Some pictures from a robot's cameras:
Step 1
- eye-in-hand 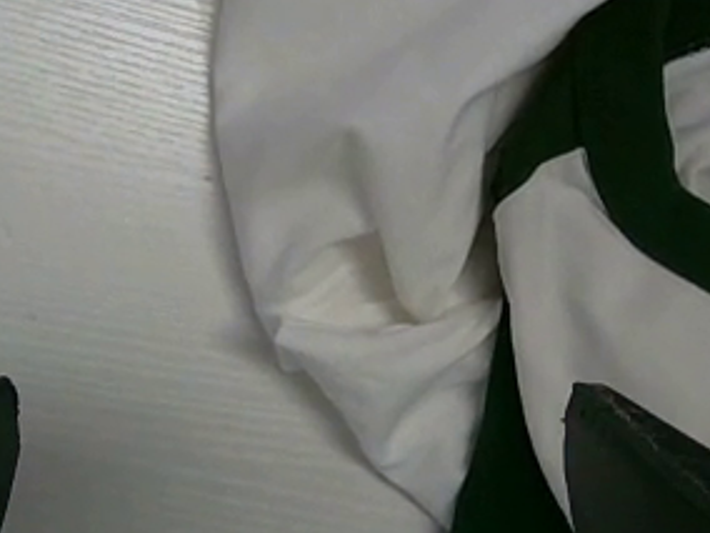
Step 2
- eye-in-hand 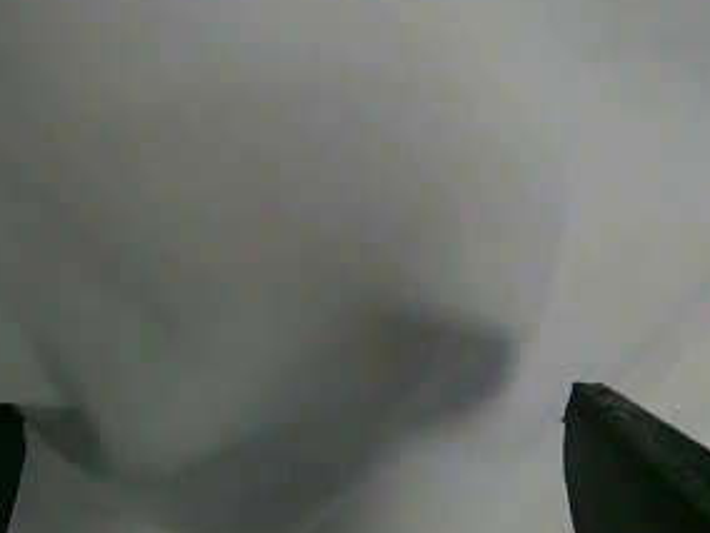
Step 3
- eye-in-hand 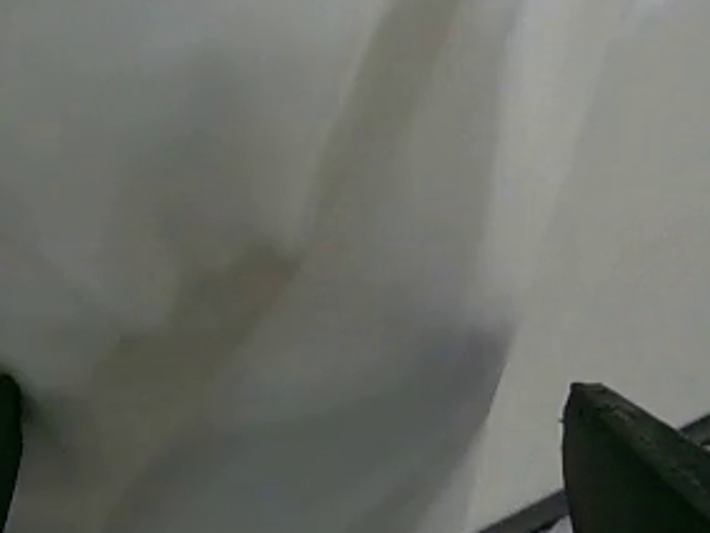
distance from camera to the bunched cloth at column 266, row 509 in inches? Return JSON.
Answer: {"answer_in": 7.9}
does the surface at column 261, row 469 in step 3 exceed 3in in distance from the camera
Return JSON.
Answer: {"answer": true}
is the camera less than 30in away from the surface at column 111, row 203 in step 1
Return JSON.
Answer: {"answer": true}
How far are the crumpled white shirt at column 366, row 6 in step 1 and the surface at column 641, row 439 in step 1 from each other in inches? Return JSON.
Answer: {"answer_in": 8.2}
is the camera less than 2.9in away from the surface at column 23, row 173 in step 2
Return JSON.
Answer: {"answer": false}
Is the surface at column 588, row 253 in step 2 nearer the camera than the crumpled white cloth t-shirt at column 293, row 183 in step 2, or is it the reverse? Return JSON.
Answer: {"answer": "crumpled white cloth t-shirt at column 293, row 183 in step 2"}
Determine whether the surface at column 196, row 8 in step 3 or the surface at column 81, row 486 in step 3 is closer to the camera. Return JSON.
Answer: {"answer": "surface at column 196, row 8 in step 3"}
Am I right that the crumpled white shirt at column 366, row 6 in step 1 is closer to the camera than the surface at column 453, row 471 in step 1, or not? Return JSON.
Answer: {"answer": true}
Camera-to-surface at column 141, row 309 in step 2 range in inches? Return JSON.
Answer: {"answer_in": 5.8}
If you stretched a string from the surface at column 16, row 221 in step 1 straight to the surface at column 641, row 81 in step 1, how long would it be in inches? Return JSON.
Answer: {"answer_in": 7.8}
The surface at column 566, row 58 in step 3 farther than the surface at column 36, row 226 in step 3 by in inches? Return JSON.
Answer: {"answer_in": 1.3}
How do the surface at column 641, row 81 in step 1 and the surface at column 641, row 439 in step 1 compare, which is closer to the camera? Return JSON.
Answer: {"answer": "surface at column 641, row 439 in step 1"}
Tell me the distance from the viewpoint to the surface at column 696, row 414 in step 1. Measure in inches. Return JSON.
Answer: {"answer_in": 12.4}
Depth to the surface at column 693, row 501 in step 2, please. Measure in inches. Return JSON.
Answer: {"answer_in": 3.8}
